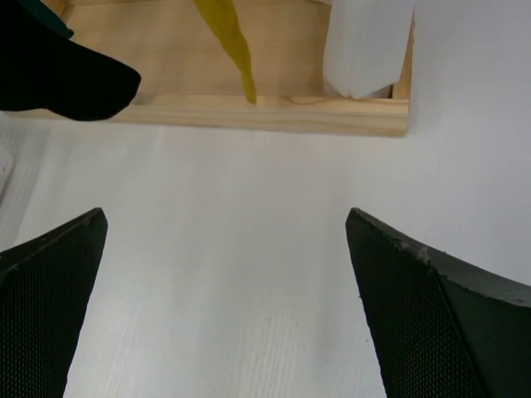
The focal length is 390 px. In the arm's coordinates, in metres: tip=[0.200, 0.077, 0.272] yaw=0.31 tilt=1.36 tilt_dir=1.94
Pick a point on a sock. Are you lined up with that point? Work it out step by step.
Sock: pixel (7, 59)
Where the gripper would land, going straight down: (304, 305)
Gap right in the picture ≈ -0.209 m
Gap up in the picture ≈ 0.177 m
Picture right, in the arm's axes = (cos(yaw), sin(yaw)) = (cos(0.31), sin(0.31)) = (0.952, 0.305)
Picture up, in the arm's axes = (-sin(yaw), cos(yaw)) = (-0.305, 0.952)
Move = gap right × picture right + gap up × picture up = -0.209 × (0.952, 0.305) + 0.177 × (-0.305, 0.952) = (-0.253, 0.105) m
Target = tip + move = (0.200, 0.077) + (-0.253, 0.105) = (-0.053, 0.182) m
Distance to move = √((-0.253)² + 0.105²) = 0.274 m
Lined up (within 0.02 m)? 0.274 ≥ 0.02, so no
